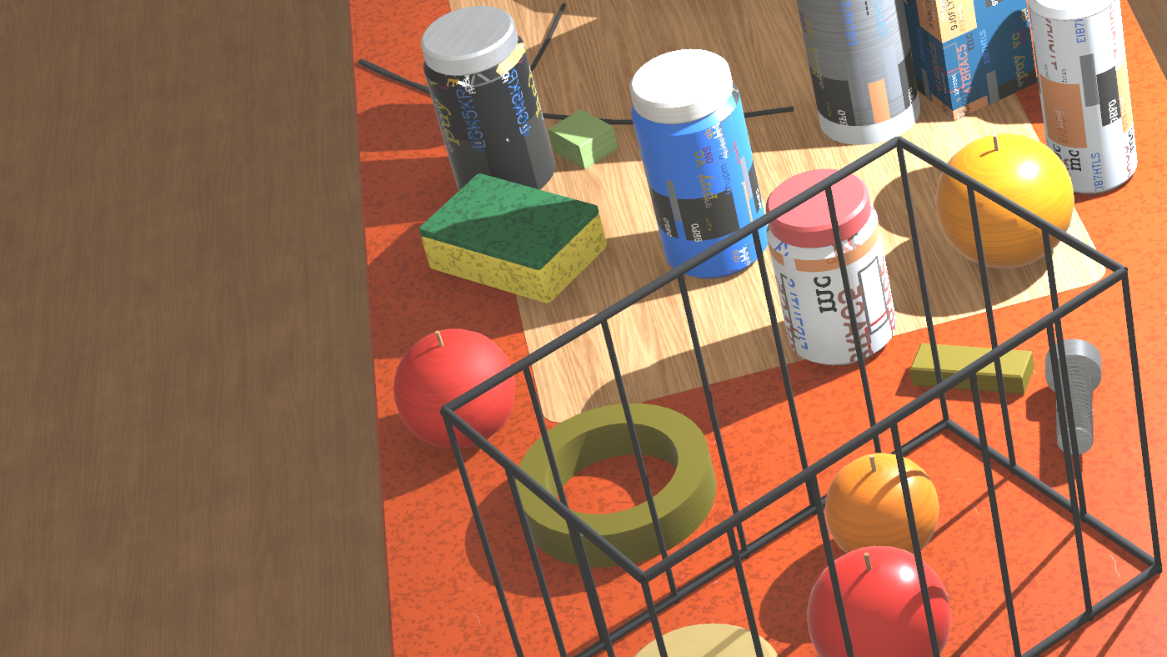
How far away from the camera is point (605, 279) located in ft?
5.860

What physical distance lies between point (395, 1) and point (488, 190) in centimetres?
32.6

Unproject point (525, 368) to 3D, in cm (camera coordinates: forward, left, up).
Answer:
(141.0, 2.8, -1.9)

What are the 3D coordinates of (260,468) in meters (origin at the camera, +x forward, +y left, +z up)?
(3.046, 0.343, -0.148)

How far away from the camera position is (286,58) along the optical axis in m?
3.695

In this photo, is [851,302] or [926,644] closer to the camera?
[926,644]

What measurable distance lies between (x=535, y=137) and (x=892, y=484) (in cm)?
44.7

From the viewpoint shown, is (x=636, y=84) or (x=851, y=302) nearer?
(x=851, y=302)

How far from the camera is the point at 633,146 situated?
1.895m

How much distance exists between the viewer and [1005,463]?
157.0cm

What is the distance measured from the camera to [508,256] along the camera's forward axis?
177.1 centimetres

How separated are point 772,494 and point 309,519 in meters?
1.712

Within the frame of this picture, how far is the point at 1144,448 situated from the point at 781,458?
0.250m

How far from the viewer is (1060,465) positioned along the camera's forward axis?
61.71 inches

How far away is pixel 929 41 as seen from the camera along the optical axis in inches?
71.77

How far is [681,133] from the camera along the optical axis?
1.691m
